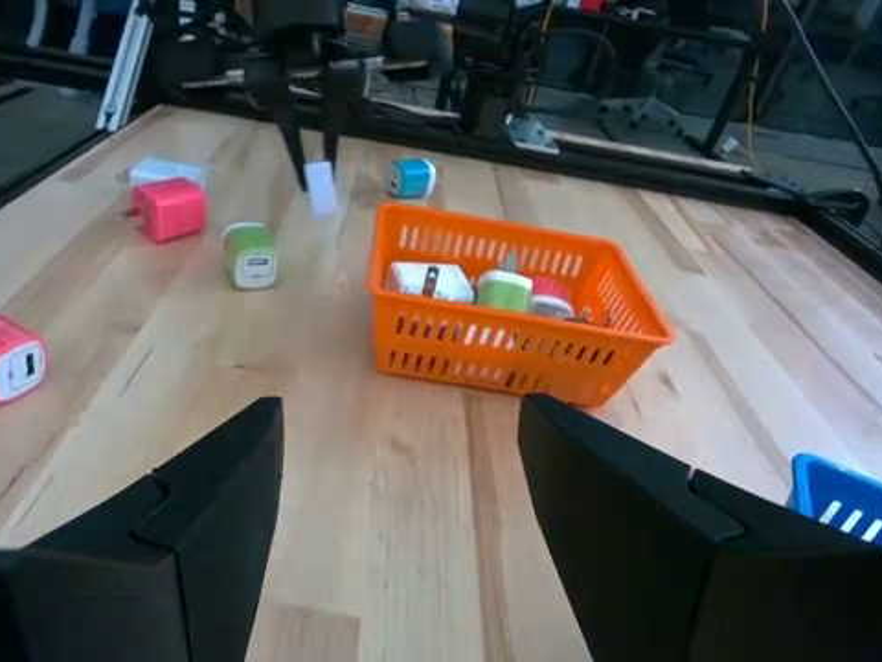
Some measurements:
Q: With the picture turned half a revolution, where would the gripper lie relative to the pink charger at 168,201, right or left?
(1) right
(2) left
A: 2
Q: Hit the blue basket at 853,504 from its right side, as seen in the image: would it move toward the picture's middle?
(1) yes
(2) no
A: 1
Q: A hand reaching in from which edge of the photo is less likely to knock the pink charger at 168,201, right or left?
(1) right
(2) left
A: 1
